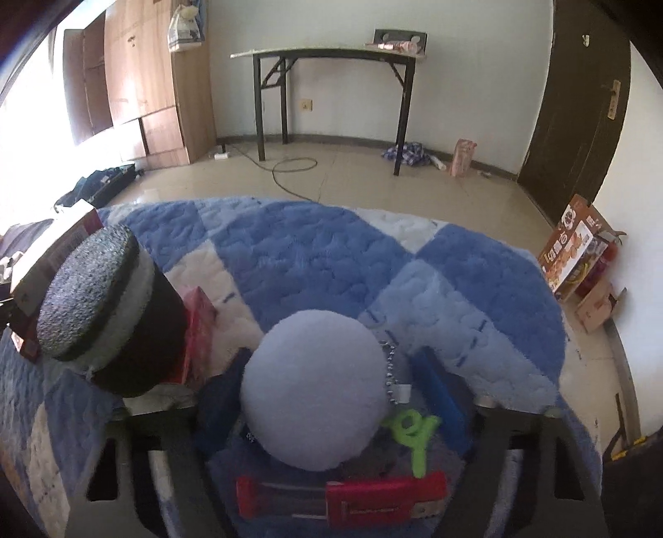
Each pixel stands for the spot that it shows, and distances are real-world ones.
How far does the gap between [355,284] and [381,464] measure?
0.342 ft

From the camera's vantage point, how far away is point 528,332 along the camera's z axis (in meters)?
0.135

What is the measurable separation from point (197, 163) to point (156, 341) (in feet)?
5.472

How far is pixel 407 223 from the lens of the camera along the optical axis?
0.195m

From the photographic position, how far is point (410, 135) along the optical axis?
1.404m

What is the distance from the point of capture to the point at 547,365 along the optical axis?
120mm

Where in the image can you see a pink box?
(199, 323)

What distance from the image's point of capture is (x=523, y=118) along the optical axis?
42.88 inches

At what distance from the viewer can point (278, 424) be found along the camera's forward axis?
0.256 feet

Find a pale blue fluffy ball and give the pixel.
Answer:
[319, 389]

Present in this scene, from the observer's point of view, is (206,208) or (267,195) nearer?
(206,208)

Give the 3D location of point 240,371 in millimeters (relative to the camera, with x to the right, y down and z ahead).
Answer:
(-38, 36, 89)

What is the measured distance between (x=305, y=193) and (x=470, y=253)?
1.022 m

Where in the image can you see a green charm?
[414, 435]

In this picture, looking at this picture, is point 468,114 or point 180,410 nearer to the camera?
point 180,410

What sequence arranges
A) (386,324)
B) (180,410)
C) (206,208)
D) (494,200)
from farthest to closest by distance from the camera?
(494,200) → (206,208) → (386,324) → (180,410)

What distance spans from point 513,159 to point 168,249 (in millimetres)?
1930

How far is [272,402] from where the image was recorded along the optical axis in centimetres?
8.0

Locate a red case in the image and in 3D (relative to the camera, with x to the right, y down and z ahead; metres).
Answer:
[344,497], at (0.002, 0.089, 0.075)

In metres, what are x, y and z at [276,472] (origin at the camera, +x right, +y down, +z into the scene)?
(-0.028, 0.087, 0.088)

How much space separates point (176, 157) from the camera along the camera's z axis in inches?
49.90
